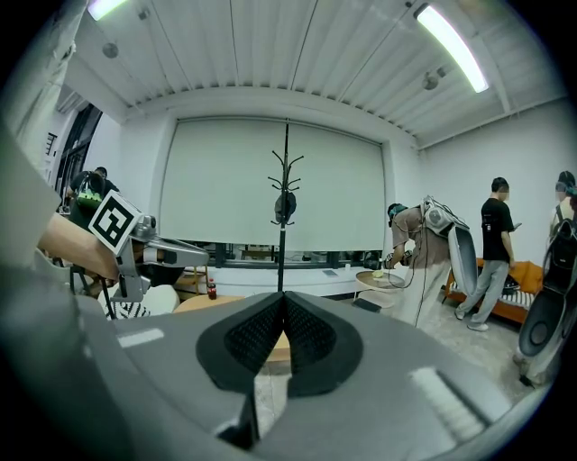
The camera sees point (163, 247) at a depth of 0.171m.
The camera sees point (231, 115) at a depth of 1.609m.
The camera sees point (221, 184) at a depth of 1.633m.
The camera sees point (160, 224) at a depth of 1.495m.
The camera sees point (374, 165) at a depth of 1.978m.
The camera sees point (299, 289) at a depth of 1.586m.
